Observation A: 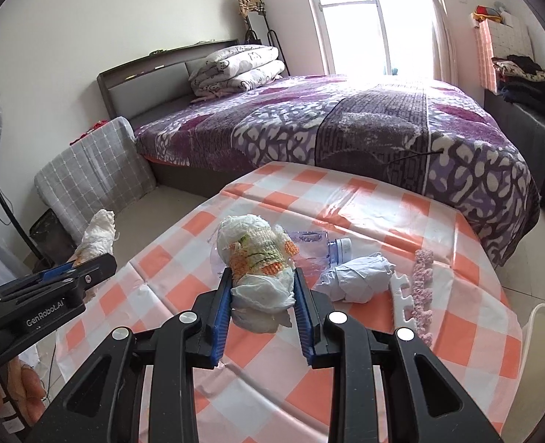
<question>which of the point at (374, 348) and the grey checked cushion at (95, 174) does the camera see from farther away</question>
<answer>grey checked cushion at (95, 174)</answer>
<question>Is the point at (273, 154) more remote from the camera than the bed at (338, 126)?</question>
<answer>yes</answer>
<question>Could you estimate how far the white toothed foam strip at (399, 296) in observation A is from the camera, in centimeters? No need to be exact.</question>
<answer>22</answer>
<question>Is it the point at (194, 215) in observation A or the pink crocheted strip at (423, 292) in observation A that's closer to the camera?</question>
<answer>pink crocheted strip at (423, 292) in observation A</answer>
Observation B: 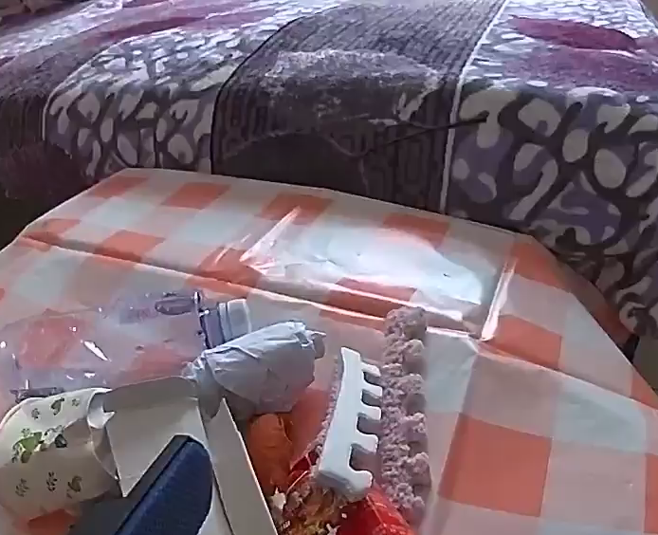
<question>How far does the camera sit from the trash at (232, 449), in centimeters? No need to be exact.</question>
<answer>28</answer>
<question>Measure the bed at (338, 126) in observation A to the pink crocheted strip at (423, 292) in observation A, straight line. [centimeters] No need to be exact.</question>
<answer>40</answer>
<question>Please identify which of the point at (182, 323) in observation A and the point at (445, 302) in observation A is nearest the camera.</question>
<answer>point at (182, 323) in observation A</answer>
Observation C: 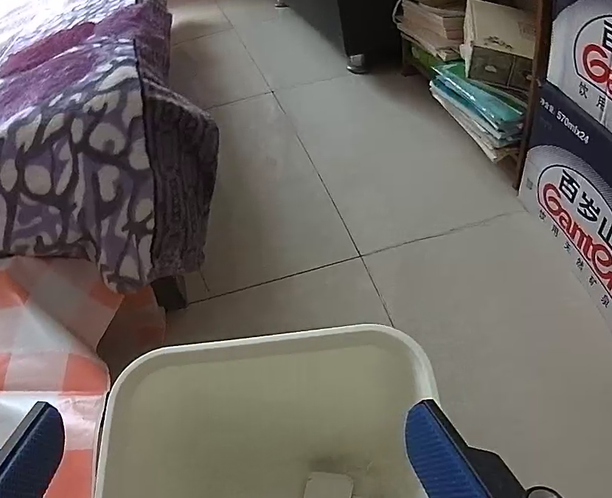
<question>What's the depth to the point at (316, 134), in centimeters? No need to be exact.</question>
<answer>96</answer>
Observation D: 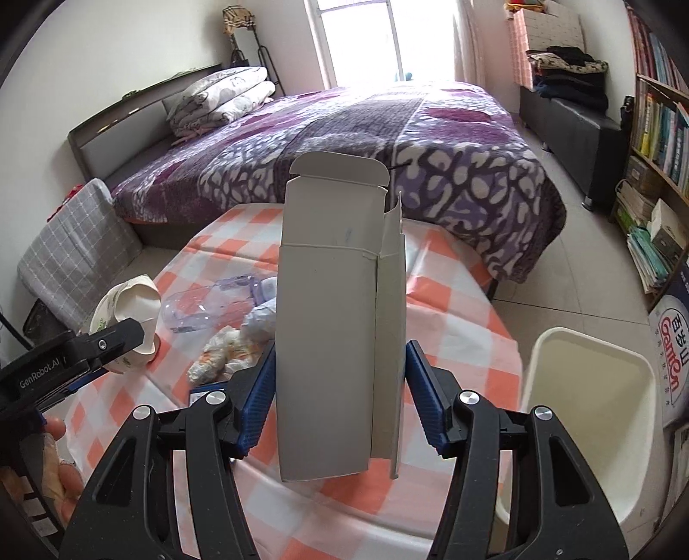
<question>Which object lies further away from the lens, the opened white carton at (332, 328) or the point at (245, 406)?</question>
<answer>opened white carton at (332, 328)</answer>
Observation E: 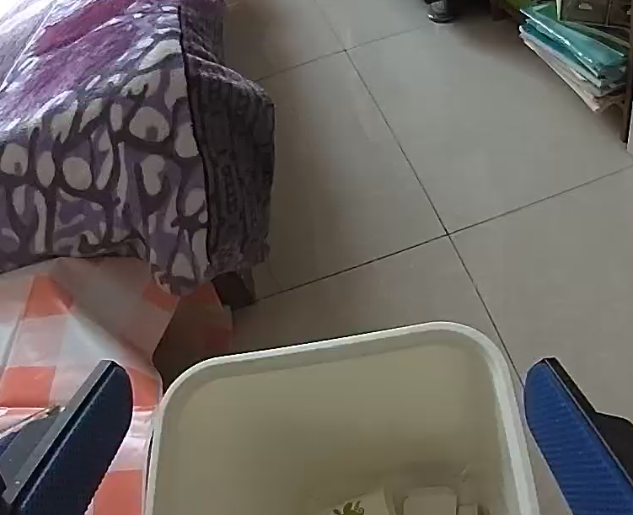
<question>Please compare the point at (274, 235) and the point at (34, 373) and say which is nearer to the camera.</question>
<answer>point at (34, 373)</answer>
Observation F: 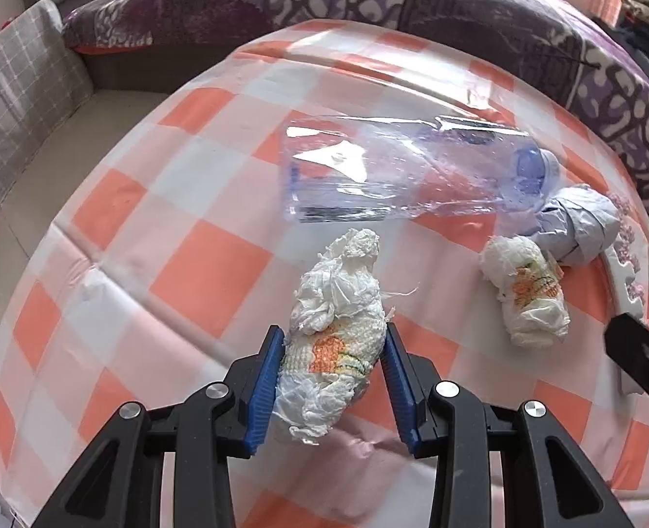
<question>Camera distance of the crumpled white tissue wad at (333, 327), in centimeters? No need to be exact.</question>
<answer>11</answer>
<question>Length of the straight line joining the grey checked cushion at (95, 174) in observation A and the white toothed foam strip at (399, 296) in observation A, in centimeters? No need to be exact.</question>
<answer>140</answer>
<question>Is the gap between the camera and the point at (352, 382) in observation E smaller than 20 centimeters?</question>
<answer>no</answer>
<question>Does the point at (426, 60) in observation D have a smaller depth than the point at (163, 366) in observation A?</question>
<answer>no</answer>
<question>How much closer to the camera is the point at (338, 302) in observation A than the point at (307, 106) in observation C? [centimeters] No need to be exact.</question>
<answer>80</answer>
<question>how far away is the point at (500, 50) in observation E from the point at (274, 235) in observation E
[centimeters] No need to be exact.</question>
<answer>61</answer>
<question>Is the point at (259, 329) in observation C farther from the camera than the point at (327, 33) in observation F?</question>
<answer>yes</answer>
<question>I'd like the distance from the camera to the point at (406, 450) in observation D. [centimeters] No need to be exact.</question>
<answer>20</answer>
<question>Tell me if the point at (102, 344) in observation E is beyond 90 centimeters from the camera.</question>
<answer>no</answer>
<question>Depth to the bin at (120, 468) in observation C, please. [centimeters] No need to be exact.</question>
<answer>27</answer>
